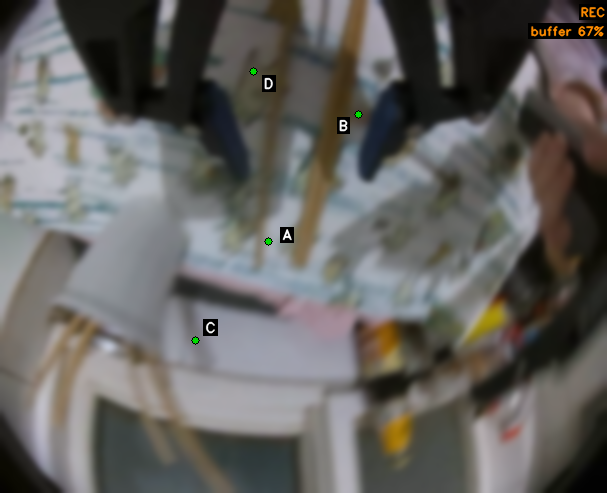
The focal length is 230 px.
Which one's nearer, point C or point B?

Point B.

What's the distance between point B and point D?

7.7 cm.

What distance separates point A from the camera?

22.1 cm.

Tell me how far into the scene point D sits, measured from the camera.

11.9 cm.

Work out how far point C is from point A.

18.1 cm.

